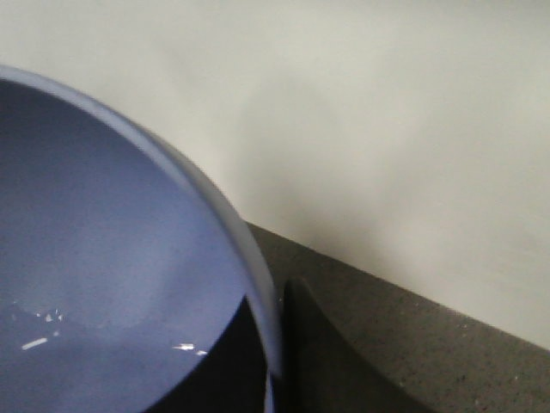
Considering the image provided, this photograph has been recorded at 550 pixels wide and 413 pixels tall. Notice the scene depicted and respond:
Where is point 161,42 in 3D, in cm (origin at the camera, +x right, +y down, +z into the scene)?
(-10.4, -13.9, 38.0)

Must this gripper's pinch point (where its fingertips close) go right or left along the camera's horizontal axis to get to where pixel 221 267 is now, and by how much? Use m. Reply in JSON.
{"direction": "left", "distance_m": 0.019}

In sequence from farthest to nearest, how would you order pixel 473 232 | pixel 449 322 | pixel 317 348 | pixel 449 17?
pixel 449 322
pixel 473 232
pixel 449 17
pixel 317 348

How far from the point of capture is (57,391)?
0.501ft

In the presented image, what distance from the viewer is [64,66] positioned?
47.9 cm

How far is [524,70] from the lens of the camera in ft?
0.801

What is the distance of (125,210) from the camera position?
0.472ft

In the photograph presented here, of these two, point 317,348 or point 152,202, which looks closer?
point 317,348

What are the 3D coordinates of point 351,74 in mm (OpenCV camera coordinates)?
(52, -88, 302)

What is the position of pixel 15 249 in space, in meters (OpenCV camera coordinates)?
(-0.093, 0.018, 0.150)

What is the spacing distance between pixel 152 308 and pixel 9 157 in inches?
2.67

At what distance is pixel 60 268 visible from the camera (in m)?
0.154

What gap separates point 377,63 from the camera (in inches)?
11.30

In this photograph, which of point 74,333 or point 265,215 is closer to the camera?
point 74,333

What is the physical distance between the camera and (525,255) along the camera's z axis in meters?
0.308

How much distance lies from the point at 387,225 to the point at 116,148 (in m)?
0.277

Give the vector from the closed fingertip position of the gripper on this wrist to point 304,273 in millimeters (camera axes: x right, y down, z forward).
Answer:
(25, 42, 293)

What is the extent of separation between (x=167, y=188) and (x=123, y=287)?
0.045m

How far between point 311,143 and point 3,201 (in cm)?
25.0

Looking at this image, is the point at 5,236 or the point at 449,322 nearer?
the point at 5,236

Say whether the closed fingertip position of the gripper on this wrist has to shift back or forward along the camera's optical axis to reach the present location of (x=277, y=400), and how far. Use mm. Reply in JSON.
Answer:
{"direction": "back", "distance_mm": 26}

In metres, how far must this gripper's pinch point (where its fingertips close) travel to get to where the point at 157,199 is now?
0.055

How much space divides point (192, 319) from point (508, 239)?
25.5cm

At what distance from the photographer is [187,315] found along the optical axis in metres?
0.146

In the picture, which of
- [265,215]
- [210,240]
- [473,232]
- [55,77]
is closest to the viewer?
[210,240]

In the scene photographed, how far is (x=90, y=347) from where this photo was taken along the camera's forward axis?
15.5cm

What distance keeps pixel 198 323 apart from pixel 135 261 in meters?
0.032
